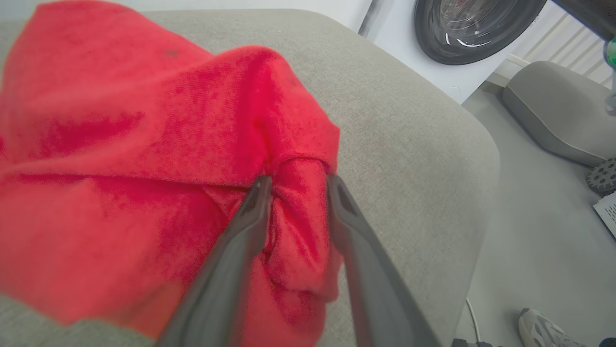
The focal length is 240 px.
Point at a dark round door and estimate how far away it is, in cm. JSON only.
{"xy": [472, 29], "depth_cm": 77.1}
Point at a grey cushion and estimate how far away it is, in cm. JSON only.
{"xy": [558, 110], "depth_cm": 125.6}
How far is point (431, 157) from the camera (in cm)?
27.5
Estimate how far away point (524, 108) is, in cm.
147.9
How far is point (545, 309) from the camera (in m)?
0.613
